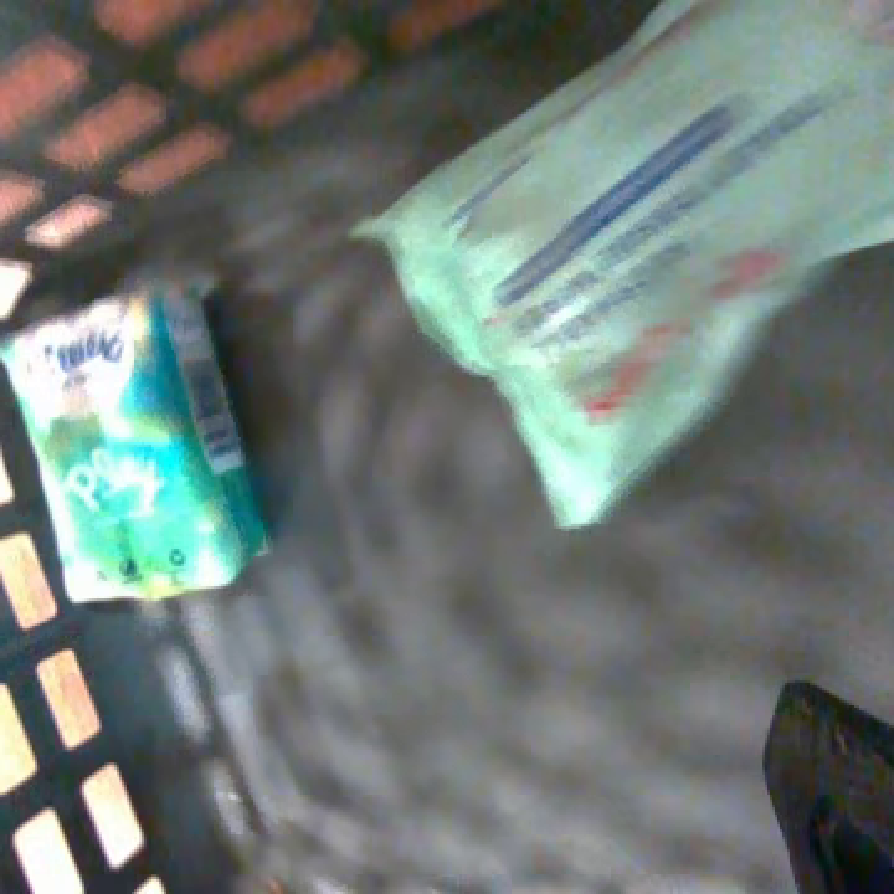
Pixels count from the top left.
[INFO] the pale green packet at (110,368) width, estimated: 0.05 meters.
[INFO] real length of the pale green packet at (110,368): 0.07 meters.
[INFO] measured depth of the pale green packet at (110,368): 0.19 meters.
